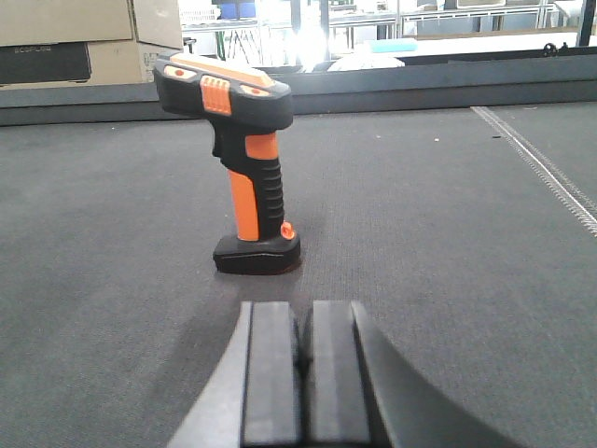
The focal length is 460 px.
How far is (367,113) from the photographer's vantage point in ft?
3.011

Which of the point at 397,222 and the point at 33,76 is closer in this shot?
the point at 397,222

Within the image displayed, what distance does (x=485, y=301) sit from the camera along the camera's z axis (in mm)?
351

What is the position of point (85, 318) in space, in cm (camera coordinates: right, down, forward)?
(-17.0, 8.7, 37.1)

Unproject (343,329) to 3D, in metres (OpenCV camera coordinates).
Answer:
(0.010, 0.026, 0.101)

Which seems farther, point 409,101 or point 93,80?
point 93,80

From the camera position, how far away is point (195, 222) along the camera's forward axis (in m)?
0.522

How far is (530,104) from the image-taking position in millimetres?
882

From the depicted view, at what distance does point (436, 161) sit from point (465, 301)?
0.329 metres

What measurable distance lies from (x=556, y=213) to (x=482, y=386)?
26.8 centimetres

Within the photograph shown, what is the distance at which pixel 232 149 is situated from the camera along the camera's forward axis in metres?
0.366

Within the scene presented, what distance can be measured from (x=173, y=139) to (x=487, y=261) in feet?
2.032

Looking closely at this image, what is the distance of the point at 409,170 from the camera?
2.032 feet

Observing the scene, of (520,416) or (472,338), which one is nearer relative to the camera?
(520,416)

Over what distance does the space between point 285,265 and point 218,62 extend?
17.7 centimetres

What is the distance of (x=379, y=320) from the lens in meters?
0.341

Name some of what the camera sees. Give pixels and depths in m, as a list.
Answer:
- scanner gun [244,159]: 0.370 m

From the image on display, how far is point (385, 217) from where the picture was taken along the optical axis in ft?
1.628
